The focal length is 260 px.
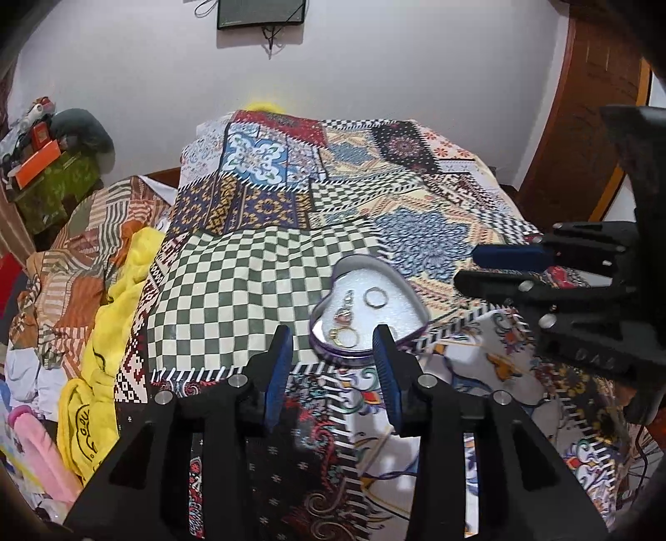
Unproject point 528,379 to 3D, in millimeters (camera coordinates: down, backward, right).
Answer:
(95, -156, 166)

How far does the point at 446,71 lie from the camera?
1042 millimetres

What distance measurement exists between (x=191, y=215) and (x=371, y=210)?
0.280m

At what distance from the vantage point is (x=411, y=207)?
353mm

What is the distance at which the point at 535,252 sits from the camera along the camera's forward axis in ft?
0.388

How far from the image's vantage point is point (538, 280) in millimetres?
99

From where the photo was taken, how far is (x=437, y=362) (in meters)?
0.194

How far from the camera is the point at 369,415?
172 mm

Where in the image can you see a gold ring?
(346, 336)

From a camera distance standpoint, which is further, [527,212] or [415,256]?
[527,212]

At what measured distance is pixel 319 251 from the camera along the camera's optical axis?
28.6 centimetres

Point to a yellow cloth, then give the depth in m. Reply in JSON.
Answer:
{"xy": [121, 300], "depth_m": 0.251}

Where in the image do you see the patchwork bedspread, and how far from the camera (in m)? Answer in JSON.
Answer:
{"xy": [258, 291], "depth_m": 0.241}

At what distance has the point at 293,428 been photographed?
15.8 centimetres

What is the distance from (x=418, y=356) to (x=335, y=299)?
91 mm

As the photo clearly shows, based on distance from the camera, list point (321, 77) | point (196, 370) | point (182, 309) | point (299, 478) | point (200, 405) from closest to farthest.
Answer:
point (200, 405) < point (299, 478) < point (196, 370) < point (182, 309) < point (321, 77)

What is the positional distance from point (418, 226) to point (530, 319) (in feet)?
0.802

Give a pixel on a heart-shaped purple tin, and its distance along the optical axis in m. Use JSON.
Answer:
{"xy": [322, 345], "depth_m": 0.191}

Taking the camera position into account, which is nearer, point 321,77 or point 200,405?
point 200,405

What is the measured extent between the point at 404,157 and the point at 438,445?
67.3cm

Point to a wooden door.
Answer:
[583, 124]

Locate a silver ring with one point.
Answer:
[375,298]

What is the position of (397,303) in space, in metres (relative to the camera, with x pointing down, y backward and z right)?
(0.031, -0.221, 0.056)
